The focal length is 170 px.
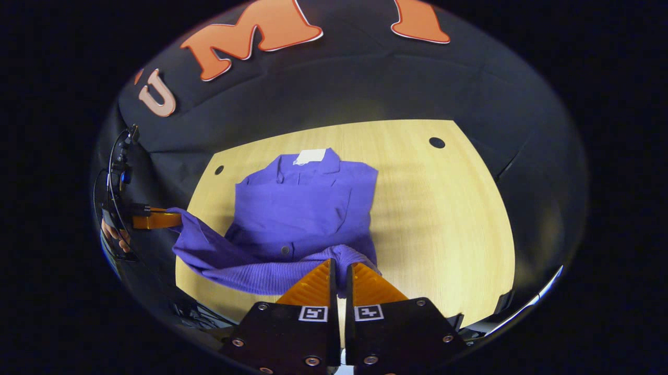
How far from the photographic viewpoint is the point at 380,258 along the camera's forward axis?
29.9 centimetres

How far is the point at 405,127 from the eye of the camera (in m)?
0.504

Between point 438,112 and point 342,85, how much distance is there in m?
0.355

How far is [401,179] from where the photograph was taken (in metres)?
0.392

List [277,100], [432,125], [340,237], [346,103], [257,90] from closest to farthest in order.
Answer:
[340,237] < [257,90] < [277,100] < [346,103] < [432,125]

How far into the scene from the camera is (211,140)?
21.35 inches

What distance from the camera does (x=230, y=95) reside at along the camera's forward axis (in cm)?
34.8

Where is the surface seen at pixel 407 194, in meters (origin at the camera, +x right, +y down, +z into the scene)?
(0.170, 0.002, 0.366)

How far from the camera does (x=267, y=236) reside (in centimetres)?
34.7

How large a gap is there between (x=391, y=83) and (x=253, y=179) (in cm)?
52.1

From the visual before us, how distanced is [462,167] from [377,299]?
483mm

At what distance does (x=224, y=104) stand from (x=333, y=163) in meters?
0.429

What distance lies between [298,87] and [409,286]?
0.602m

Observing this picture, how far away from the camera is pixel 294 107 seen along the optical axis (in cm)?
45.3

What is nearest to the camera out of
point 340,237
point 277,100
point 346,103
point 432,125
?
point 340,237

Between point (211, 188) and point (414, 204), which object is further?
point (211, 188)

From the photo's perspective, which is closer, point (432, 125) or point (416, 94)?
point (416, 94)

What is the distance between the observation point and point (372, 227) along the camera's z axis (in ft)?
1.111

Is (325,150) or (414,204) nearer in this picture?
(414,204)

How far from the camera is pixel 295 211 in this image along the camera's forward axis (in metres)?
0.376

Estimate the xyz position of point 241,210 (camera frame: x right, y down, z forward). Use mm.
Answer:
(-253, 51, 405)

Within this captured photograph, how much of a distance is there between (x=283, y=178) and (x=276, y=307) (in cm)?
42.1

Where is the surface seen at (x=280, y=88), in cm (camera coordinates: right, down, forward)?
(-15.2, -33.5, 36.4)
